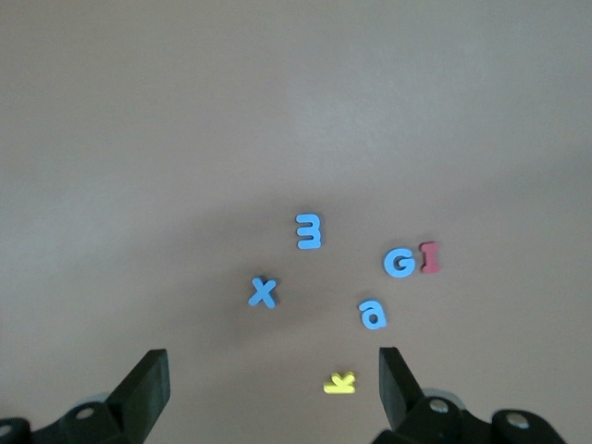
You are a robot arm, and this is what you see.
Determine the left-right offset of the small red letter from the fingertips. In inches, please. Digits only. Use signs: + is right.
Answer: 6.1
What is the depth gap between the gripper fingertips and the small red letter, along the approach direction only, in inches? Digits only.
Answer: 8.7
